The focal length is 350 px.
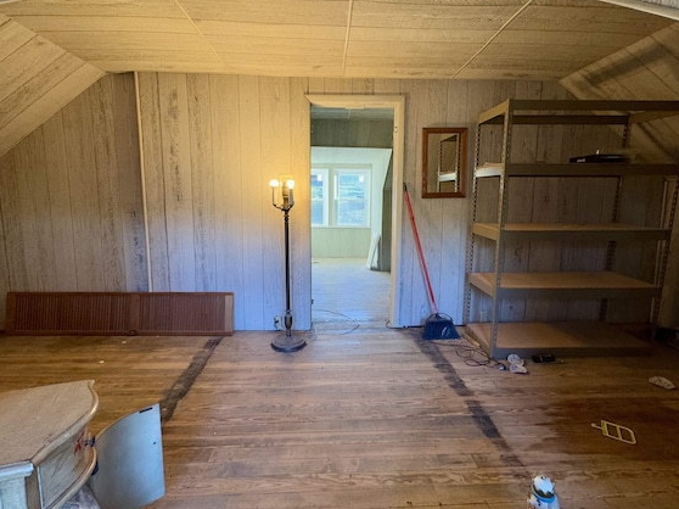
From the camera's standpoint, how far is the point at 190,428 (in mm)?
1934

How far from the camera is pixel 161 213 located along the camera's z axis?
309cm

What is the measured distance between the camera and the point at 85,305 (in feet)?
10.5

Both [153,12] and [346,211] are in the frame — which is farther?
[346,211]

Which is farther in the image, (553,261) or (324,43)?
(553,261)

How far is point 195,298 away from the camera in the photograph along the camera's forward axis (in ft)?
10.5

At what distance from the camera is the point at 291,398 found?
2.21 metres

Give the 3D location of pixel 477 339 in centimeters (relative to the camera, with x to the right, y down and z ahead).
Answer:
(116, 70, 297)

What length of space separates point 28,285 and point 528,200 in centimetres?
463

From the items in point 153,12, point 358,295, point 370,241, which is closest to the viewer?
point 153,12

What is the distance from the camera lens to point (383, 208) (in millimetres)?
6491

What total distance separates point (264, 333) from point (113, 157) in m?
2.04

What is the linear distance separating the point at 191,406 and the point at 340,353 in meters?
1.13

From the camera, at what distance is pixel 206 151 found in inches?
119

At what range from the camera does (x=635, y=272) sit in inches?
131

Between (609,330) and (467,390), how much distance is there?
1.73 m

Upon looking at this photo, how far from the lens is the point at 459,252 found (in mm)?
3267

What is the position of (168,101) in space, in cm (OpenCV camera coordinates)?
(-144, -130, 293)

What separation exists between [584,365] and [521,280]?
73 cm

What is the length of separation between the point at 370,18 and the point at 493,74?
150 cm

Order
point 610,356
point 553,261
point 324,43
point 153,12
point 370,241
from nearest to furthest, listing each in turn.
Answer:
point 153,12, point 324,43, point 610,356, point 553,261, point 370,241

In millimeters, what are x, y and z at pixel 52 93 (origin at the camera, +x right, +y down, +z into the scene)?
(-2233, -1261, 2710)

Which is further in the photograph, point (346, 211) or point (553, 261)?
point (346, 211)
